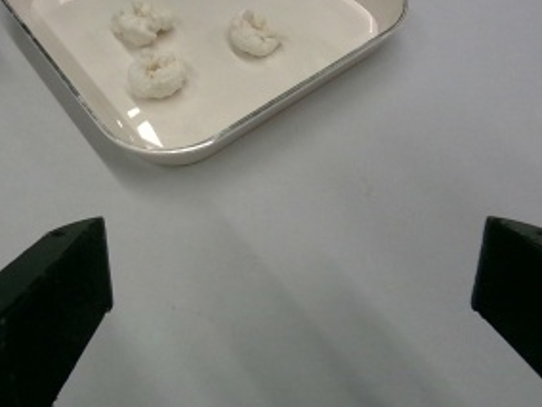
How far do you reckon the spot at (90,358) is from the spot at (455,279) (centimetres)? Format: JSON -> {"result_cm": 12}
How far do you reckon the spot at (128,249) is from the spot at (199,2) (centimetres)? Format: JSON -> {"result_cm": 13}
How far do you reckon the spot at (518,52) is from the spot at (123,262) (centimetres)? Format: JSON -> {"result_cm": 20}
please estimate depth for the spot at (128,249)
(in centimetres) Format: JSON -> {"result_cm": 14}
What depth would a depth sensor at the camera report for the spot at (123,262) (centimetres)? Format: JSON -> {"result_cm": 14}
